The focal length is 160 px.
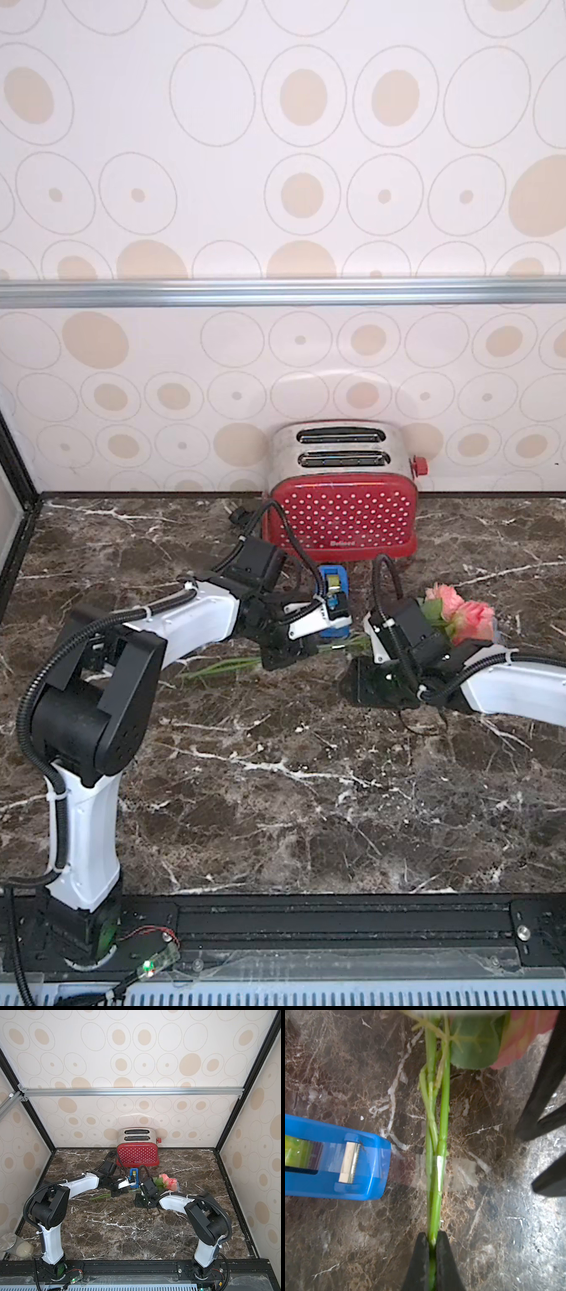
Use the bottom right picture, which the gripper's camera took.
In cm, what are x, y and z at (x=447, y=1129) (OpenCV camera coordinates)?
(2.1, -1.8, 14.4)

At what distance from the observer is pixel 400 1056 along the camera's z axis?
16.3 cm

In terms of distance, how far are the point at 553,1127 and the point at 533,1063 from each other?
7.3cm

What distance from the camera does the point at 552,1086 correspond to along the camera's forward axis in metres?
0.086

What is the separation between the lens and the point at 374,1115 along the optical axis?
155 mm

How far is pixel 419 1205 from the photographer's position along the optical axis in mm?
136

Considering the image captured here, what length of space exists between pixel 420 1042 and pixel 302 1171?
0.152 m

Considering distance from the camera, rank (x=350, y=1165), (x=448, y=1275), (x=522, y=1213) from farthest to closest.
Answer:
(x=522, y=1213)
(x=350, y=1165)
(x=448, y=1275)

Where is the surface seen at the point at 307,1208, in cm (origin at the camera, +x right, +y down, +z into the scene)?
(-10.7, 4.9, 14.8)

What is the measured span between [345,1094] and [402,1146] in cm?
8.0

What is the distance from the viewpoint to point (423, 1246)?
3.10 inches

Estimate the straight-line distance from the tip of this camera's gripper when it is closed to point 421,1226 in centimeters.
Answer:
4.0

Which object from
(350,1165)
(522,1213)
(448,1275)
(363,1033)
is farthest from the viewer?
(363,1033)

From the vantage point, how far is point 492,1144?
5.39 inches

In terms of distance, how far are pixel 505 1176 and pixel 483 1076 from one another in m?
0.089

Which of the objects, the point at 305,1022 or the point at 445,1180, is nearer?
the point at 445,1180

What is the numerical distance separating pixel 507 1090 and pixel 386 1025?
142 mm

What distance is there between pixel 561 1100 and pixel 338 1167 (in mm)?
192

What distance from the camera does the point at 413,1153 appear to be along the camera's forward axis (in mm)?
144

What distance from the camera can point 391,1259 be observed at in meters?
0.132

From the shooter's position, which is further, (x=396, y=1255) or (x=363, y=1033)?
(x=363, y=1033)

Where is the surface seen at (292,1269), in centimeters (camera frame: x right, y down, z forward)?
(-11.4, 9.6, 14.1)

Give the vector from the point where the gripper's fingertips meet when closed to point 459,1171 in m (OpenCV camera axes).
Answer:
(0.026, -0.033, 0.041)

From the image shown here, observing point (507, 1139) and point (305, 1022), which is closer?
point (507, 1139)

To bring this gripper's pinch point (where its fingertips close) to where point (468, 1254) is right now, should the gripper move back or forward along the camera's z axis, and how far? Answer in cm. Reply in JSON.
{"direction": "forward", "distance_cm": 3.0}

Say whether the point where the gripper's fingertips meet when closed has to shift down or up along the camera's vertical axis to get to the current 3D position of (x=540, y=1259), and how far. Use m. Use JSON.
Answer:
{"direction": "down", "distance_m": 0.029}

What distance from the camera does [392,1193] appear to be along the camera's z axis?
141 millimetres
